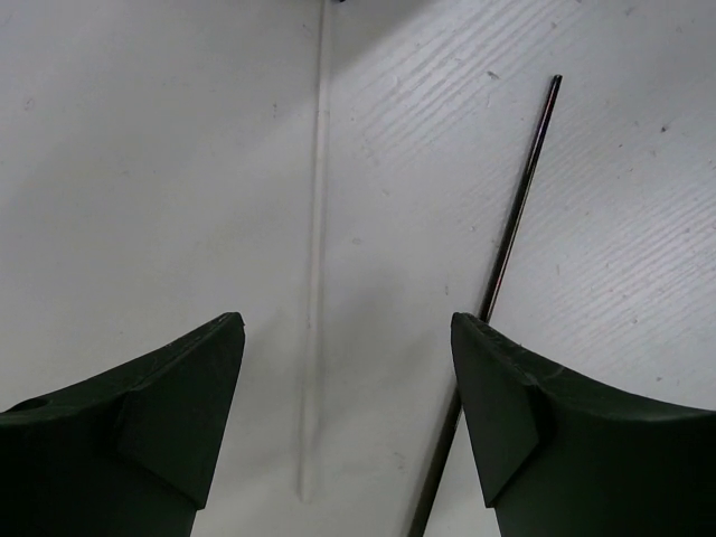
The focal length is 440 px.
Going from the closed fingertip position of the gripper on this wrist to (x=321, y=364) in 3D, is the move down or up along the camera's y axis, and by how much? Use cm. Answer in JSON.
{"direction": "down", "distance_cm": 2.6}

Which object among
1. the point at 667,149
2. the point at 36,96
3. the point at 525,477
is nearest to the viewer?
the point at 525,477

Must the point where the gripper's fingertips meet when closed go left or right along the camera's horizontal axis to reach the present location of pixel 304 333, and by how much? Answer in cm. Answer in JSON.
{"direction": "left", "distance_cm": 2.0}

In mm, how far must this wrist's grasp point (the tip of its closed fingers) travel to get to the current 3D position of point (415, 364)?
66

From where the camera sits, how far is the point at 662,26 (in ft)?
0.565

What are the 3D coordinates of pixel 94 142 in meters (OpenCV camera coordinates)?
(-0.123, -0.061, 0.200)

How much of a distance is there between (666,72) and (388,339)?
0.159 metres

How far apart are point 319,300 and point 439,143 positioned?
3.42 inches

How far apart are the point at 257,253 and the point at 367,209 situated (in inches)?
2.13

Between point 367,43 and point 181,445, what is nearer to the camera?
point 181,445

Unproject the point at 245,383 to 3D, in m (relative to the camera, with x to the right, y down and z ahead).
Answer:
(-0.056, 0.052, 0.211)

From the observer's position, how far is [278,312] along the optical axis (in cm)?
20.4

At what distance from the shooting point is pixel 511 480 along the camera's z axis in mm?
91

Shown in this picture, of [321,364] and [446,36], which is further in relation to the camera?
[321,364]

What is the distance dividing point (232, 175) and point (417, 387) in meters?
0.129

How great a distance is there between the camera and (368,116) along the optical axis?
187 millimetres

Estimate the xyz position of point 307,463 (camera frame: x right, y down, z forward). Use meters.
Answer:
(-0.027, 0.093, 0.214)

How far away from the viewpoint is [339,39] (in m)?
0.184

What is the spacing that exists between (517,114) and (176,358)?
0.160 metres

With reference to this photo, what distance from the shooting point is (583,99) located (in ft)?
0.586

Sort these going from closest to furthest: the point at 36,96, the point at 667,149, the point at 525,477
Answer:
the point at 525,477
the point at 667,149
the point at 36,96

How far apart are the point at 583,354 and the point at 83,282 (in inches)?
9.32

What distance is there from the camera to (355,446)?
21.0cm

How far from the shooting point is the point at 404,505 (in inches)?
8.38

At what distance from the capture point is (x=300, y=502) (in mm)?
218

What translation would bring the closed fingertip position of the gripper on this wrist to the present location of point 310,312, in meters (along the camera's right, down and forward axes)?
(-0.018, 0.001, 0.053)

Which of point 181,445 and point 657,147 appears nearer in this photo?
point 181,445
